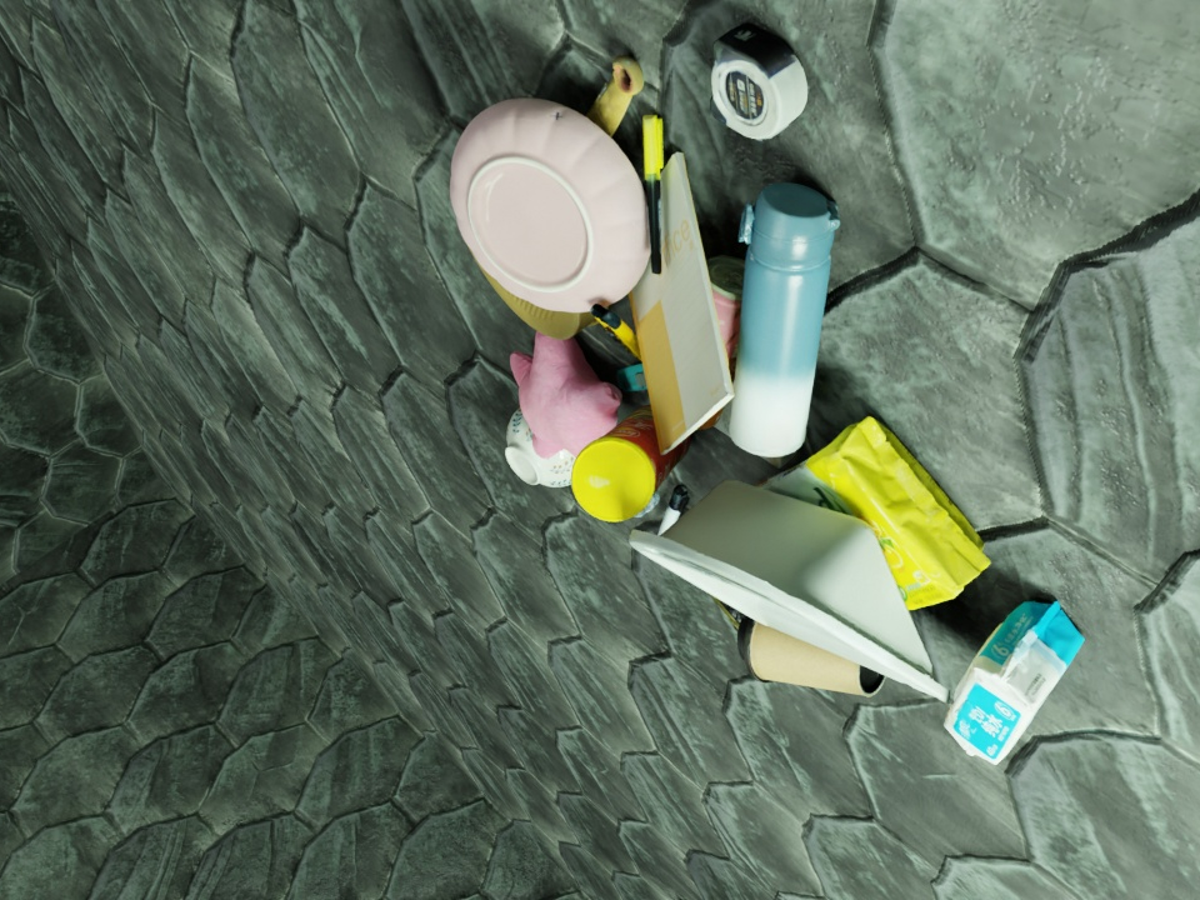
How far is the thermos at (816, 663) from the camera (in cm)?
115.7
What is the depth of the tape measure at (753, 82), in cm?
78.3
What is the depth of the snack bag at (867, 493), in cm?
99.5
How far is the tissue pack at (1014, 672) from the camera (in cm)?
94.4
